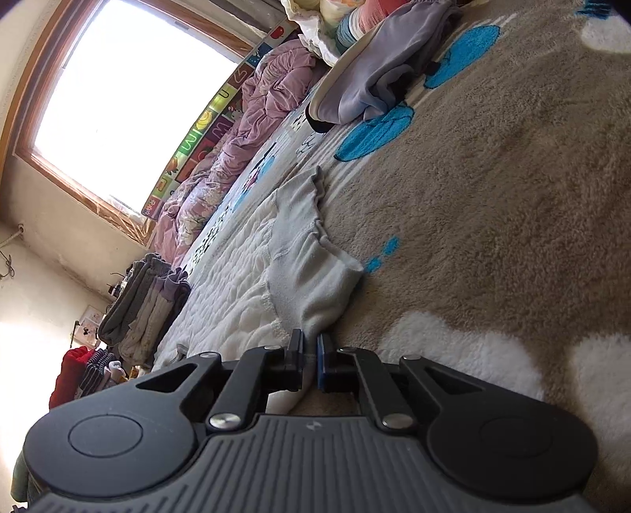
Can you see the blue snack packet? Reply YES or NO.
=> NO
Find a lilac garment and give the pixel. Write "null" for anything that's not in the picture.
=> (378, 74)
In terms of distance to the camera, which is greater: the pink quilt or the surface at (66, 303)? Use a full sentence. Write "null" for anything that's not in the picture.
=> Between the pink quilt and the surface at (66, 303), the one lying at greater depth is the surface at (66, 303).
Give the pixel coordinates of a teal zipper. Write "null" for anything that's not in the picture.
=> null
